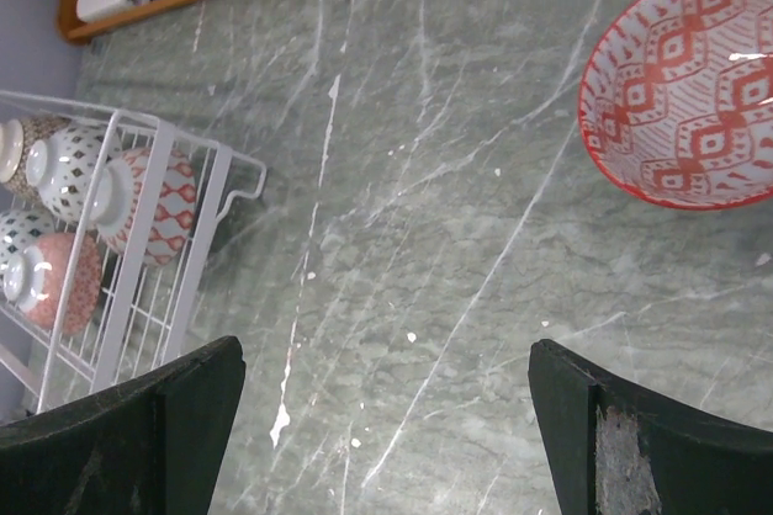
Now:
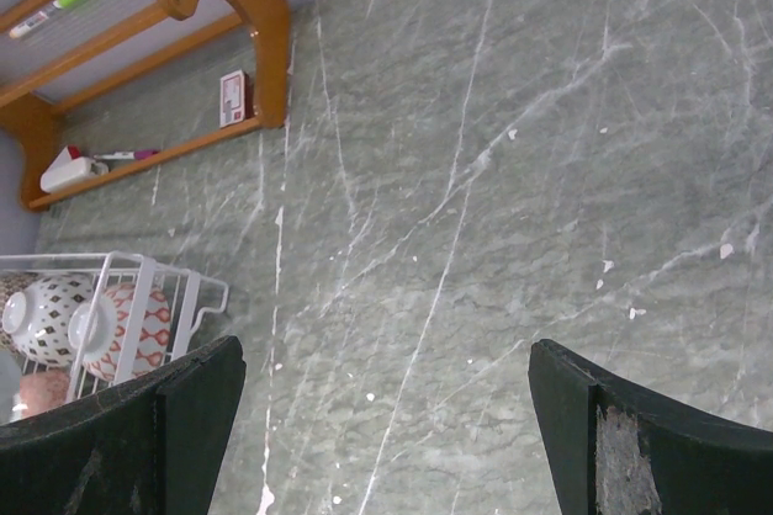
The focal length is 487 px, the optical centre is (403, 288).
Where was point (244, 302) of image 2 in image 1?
[282, 190]
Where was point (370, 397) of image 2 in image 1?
[411, 337]
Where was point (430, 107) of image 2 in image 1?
out of view
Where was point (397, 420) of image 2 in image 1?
[439, 373]
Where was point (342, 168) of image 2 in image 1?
[421, 29]
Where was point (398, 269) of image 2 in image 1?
[473, 182]
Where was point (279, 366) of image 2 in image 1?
[312, 275]
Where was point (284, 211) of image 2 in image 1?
[341, 81]
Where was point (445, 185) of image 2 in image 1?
[560, 73]
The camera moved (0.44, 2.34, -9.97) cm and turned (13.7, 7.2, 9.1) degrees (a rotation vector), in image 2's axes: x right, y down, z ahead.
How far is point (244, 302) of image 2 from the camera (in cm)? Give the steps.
In image 1: (282, 190)
Lens distortion: small
Without the rotation = (282, 190) rotated by (-13.7, -7.2, -9.1) degrees = (212, 332)
Disparity in x = 212 - 244 = -32 px
Pixels from centre = 212 - 403 = -191 px
Depth = (focal length * move right - pixels from centre * move ahead) / disparity = (487 * 0.44 - (-191) * (-9.97)) / (-32) = (214.28 - 1904.27) / (-32) = -1689.99 / (-32) = 52.8 cm
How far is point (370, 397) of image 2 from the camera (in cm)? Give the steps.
In image 1: (411, 337)
Lens distortion: small
Without the rotation = (411, 337) rotated by (-13.7, -7.2, -9.1) degrees = (366, 463)
Disparity in y = 463 - 397 = 66 px
Pixels from centre = 463 - 288 = 175 px
Depth = (focal length * move down - pixels from centre * move ahead) / disparity = (487 * 2.34 - 175 * (-9.97)) / 66 = (1139.58 - (-1744.75)) / 66 = 2884.33 / 66 = 43.7 cm
